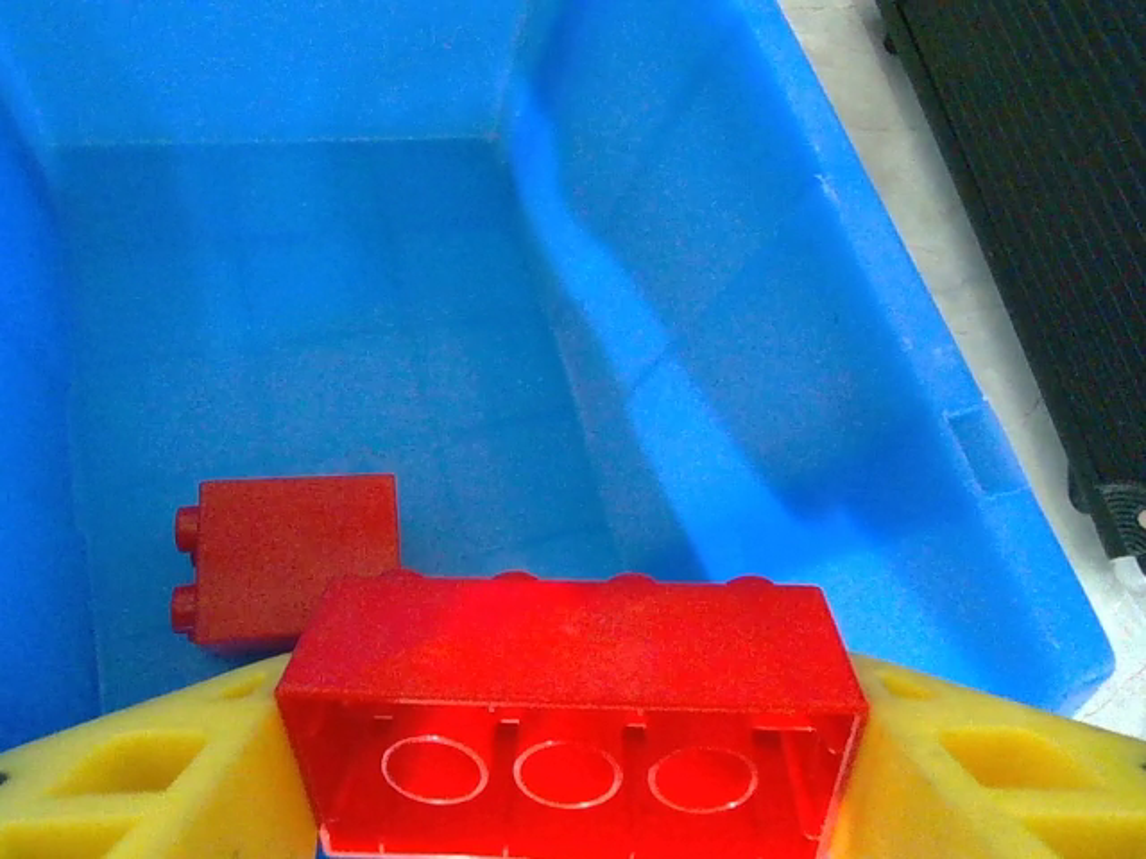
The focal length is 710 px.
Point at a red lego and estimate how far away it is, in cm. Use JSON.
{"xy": [631, 716], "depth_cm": 7.1}
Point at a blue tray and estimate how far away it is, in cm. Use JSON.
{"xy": [559, 263], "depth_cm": 20.3}
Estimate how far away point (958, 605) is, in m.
0.099
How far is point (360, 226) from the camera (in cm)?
20.7
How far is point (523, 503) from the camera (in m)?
0.189
